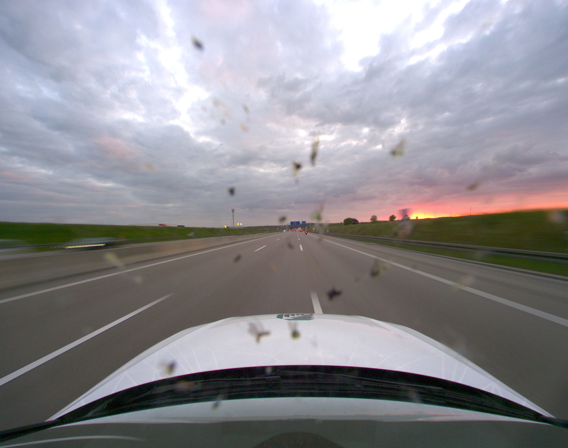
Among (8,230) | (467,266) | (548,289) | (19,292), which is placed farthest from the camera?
(8,230)

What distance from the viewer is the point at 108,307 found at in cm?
477

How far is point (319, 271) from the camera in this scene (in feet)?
27.0

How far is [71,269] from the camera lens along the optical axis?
829cm

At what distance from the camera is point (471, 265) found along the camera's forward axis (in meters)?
8.61

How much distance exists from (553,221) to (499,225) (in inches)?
96.1

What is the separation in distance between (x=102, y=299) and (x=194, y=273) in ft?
10.5

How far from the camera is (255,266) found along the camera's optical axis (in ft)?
32.1

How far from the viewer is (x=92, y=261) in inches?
363

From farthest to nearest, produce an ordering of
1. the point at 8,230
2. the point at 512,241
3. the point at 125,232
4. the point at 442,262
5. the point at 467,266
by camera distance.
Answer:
the point at 125,232
the point at 8,230
the point at 512,241
the point at 442,262
the point at 467,266

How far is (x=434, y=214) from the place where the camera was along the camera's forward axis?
2020cm

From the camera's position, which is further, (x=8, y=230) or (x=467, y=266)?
(x=8, y=230)

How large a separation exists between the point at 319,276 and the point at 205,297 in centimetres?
352

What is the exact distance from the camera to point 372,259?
36.8 feet

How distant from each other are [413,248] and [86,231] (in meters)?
44.1

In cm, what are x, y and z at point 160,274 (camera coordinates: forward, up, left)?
(833, -180, 448)

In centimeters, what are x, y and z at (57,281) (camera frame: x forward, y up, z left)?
(737, -181, 715)

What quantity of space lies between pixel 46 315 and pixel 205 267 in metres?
5.41

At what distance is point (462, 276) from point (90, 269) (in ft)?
43.1

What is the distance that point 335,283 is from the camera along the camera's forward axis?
20.4 feet

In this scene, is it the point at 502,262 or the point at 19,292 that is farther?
the point at 502,262

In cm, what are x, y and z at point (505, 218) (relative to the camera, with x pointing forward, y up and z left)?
(1278, 31, -1298)

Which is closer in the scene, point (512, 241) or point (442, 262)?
point (442, 262)
